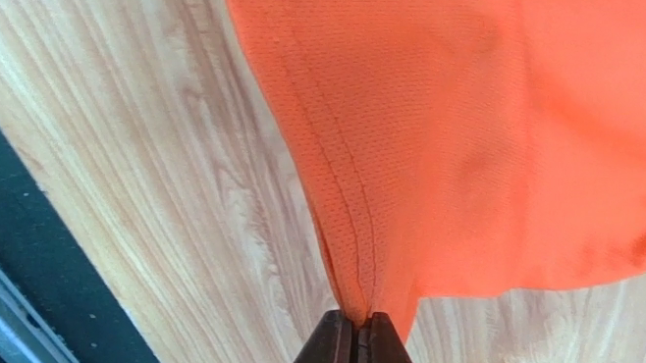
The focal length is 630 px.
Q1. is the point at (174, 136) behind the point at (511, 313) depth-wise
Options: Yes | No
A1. No

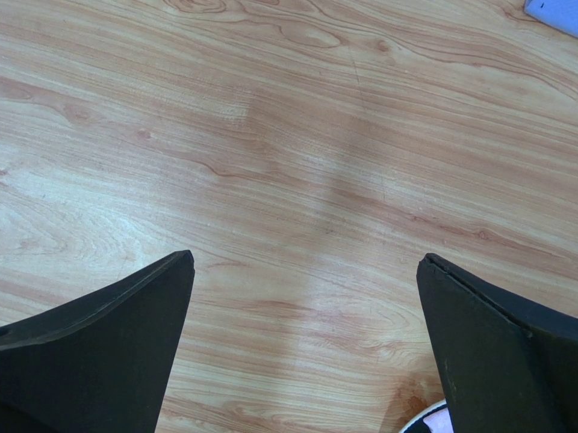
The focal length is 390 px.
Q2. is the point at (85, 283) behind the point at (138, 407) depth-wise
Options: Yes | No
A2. Yes

